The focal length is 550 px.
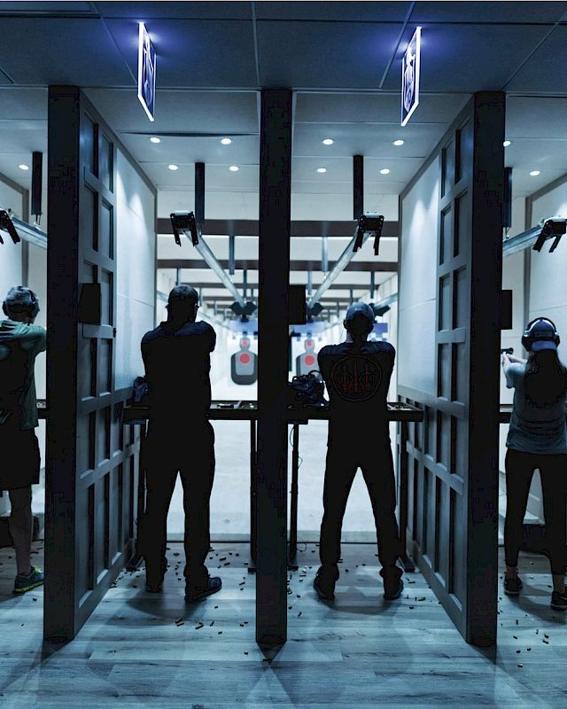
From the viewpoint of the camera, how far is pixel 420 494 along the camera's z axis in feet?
11.4

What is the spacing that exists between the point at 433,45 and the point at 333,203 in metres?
2.66

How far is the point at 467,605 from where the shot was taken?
8.30 ft

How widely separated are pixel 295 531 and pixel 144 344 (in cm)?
156

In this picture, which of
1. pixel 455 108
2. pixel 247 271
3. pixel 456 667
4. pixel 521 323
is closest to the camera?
pixel 456 667

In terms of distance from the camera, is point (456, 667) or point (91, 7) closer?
point (91, 7)

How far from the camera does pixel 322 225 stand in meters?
5.87

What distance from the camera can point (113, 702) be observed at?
82.2 inches

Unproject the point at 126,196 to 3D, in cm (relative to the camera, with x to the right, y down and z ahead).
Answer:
(-97, -98, 341)

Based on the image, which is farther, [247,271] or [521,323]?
[247,271]

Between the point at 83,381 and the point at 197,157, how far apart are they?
1.71 meters

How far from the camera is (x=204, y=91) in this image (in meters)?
2.60

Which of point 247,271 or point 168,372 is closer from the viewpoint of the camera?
point 168,372

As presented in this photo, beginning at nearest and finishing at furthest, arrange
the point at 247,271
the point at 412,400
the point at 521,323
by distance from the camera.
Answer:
the point at 412,400
the point at 521,323
the point at 247,271

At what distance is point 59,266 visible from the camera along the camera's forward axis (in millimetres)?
2520

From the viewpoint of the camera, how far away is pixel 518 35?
81.4 inches

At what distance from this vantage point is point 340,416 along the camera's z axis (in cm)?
288

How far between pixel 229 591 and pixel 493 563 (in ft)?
4.68

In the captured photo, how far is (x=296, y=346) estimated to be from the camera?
22516 millimetres

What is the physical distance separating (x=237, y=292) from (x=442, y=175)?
20.1 feet

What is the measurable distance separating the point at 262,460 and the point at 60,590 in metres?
1.10

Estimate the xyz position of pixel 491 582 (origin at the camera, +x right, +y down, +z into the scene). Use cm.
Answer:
(95, 105, 253)

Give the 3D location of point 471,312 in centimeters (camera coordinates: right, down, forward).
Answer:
(87, -19, 254)
